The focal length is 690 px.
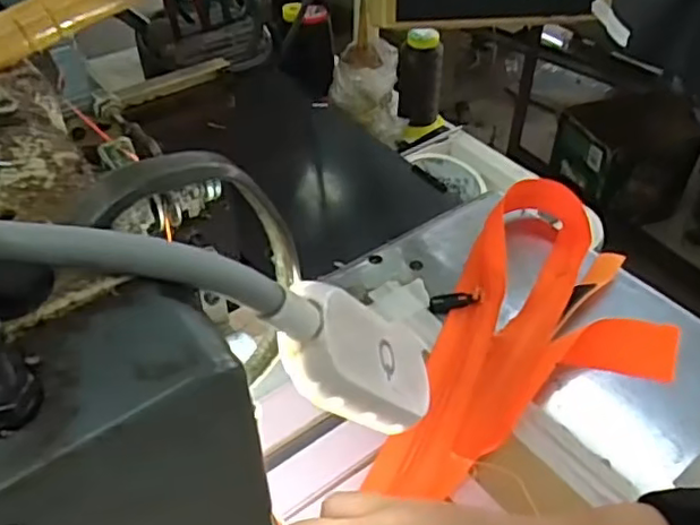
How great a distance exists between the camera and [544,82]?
2052 millimetres

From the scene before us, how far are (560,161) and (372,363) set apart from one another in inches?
58.65

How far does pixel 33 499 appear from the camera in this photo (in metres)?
0.12

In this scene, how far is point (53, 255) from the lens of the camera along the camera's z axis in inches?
5.09

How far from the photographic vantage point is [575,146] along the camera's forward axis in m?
1.52

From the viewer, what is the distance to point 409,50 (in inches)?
29.19

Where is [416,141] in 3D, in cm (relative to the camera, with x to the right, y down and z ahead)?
(7.4, -13.4, 76.5)

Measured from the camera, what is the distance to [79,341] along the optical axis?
0.427ft

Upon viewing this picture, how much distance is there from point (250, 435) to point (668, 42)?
1.21 m

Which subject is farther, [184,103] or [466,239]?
[184,103]

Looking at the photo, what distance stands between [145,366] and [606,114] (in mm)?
1452

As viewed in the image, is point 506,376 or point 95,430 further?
point 506,376

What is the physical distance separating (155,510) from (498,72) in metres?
1.92

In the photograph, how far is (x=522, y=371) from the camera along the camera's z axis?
0.40m

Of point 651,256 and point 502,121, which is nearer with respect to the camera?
point 651,256

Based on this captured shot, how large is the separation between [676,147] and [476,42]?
85.2 cm

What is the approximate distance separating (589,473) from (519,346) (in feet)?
0.27

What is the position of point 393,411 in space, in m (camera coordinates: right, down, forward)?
(0.013, 0.045, 0.206)

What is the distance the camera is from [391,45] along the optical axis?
0.71 metres

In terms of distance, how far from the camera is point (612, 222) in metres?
1.45

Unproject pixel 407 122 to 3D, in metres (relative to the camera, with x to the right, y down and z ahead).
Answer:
(0.064, -0.158, 0.773)

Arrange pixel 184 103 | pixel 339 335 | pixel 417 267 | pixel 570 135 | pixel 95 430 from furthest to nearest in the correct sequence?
pixel 570 135, pixel 184 103, pixel 417 267, pixel 339 335, pixel 95 430

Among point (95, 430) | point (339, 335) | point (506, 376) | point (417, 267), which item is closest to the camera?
point (95, 430)
